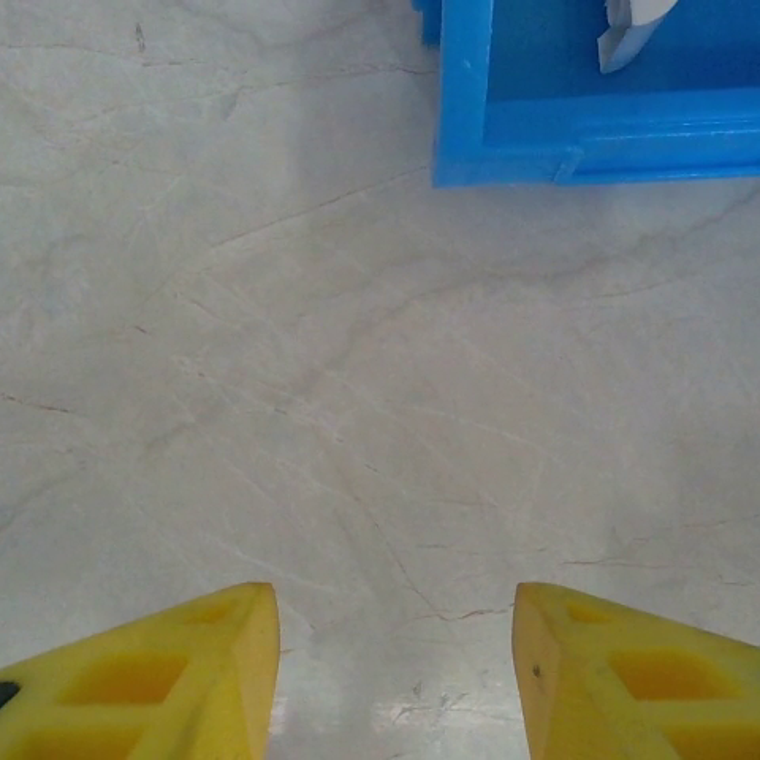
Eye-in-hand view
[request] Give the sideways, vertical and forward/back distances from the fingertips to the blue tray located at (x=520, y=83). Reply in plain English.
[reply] 4.7 centimeters to the right, 7.2 centimeters up and 18.1 centimeters forward.
